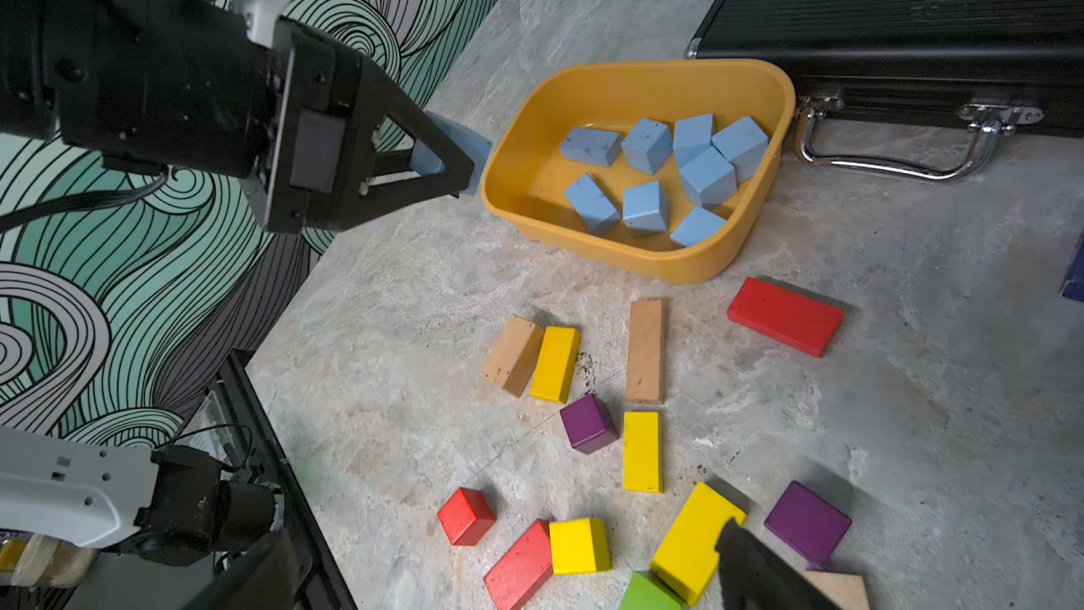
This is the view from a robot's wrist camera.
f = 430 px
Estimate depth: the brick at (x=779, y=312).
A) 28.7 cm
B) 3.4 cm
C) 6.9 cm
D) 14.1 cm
A) 28.7 cm
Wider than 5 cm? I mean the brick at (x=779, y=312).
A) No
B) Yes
A) No
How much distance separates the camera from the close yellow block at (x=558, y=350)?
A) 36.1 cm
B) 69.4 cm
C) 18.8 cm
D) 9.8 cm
A) 36.1 cm
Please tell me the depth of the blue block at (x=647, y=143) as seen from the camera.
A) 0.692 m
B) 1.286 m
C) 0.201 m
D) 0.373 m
D) 0.373 m
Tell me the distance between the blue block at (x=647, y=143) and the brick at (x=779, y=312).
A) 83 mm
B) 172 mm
B) 172 mm
